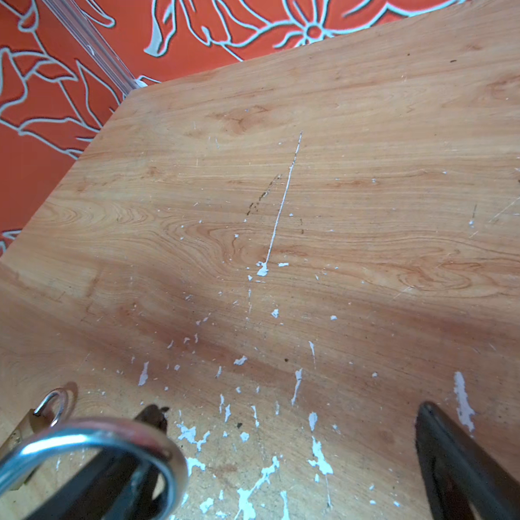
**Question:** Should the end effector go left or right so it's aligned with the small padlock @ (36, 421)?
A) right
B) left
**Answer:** B) left

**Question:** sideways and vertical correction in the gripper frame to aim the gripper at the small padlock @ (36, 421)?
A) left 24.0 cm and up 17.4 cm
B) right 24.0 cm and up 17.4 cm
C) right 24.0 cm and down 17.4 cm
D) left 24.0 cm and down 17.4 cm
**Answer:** D) left 24.0 cm and down 17.4 cm

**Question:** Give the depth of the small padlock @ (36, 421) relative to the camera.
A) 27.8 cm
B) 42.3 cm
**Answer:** A) 27.8 cm

